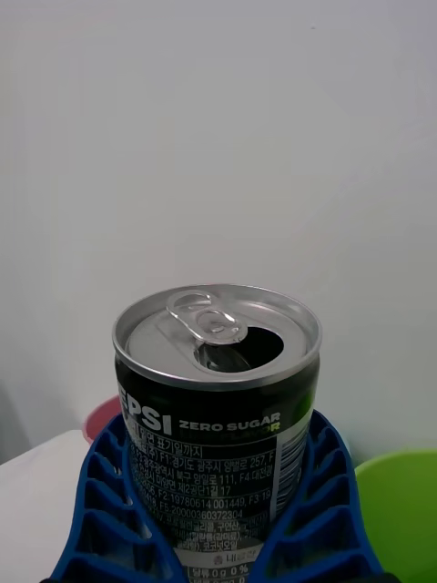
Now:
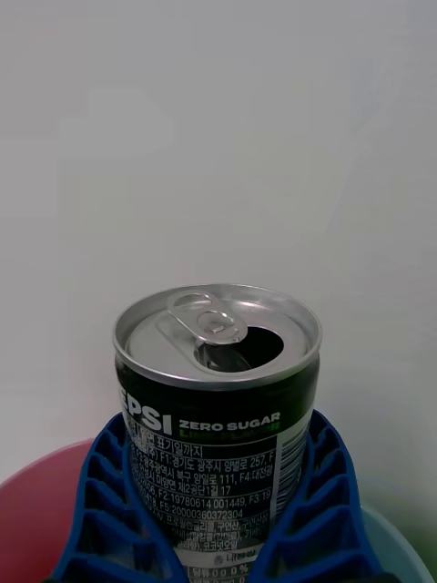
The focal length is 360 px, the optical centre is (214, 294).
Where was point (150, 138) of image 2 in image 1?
[241, 204]
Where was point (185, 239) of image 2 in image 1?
[254, 261]
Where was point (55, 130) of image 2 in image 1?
[189, 193]
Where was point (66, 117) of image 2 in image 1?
[197, 187]
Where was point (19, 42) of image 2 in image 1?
[178, 147]
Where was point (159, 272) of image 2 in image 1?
[236, 279]
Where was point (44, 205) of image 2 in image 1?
[174, 232]
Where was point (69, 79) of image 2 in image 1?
[202, 168]
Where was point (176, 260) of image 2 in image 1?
[247, 273]
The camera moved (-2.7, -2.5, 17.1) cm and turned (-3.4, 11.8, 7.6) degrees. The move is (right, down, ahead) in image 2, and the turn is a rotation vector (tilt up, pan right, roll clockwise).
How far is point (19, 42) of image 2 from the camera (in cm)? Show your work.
Same point in image 1: (178, 147)
Lens distortion: too large to triangulate
Estimated depth ≈ 23.3 cm
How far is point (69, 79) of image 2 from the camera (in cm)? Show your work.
Same point in image 1: (202, 168)
Lens distortion: small
Corrected for the turn = (202, 168) rotated by (3.4, -11.8, -7.6) degrees = (106, 147)
Shift in y = 147 − 79 = 68 px
Pixels from centre = 147 − 294 = -147 px
Depth = (focal length × move down − pixels from centre × move ahead) / shift = (360 × (-2.5) − (-147) × 17.1) / 68 = (-900 − (-2513.7)) / 68 = 1613.7 / 68 = 23.7 cm
